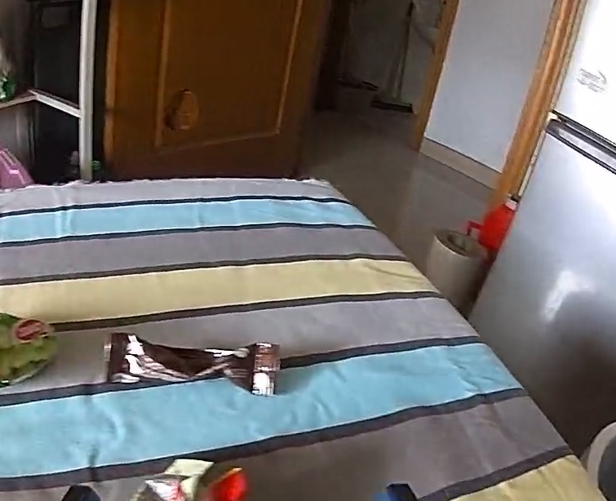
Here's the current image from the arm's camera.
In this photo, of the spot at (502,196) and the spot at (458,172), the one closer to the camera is the spot at (502,196).
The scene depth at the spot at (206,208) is 0.42 metres.
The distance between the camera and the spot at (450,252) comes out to 1.09 metres.
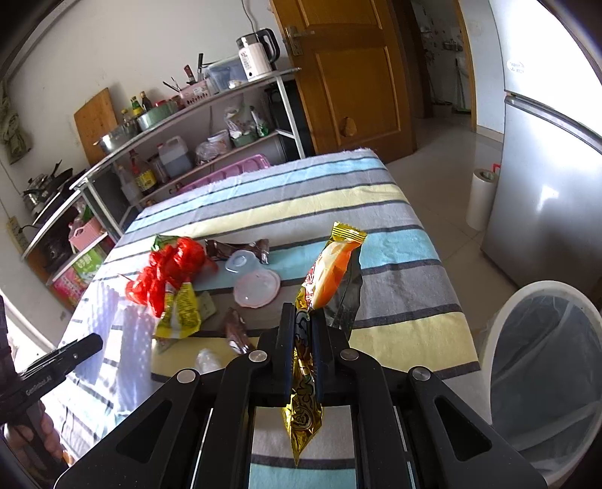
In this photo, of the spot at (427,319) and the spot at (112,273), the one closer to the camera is the spot at (427,319).
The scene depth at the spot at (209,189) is 0.46 metres.
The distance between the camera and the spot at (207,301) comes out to 0.22 metres.
